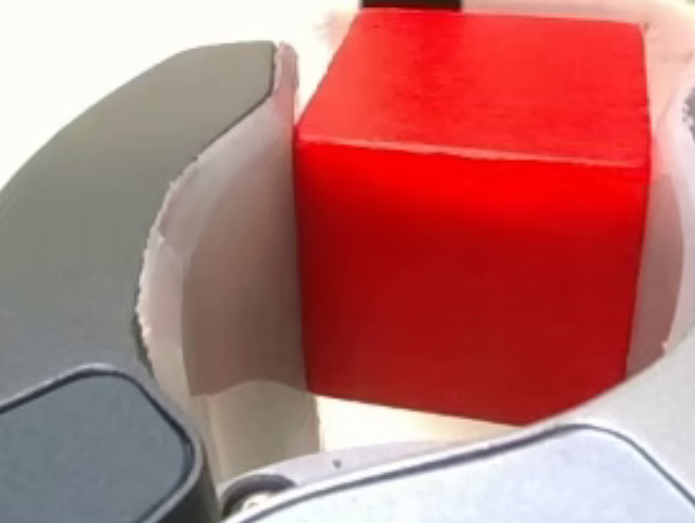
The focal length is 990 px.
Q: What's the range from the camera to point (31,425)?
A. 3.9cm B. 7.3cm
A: B. 7.3cm
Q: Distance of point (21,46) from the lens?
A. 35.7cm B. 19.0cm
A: B. 19.0cm
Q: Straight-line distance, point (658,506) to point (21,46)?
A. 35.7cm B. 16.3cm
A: B. 16.3cm
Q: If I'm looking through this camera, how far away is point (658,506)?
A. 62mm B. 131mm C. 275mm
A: A. 62mm
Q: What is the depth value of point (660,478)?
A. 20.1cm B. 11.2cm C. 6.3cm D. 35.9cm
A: C. 6.3cm
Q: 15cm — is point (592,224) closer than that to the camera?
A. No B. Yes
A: B. Yes
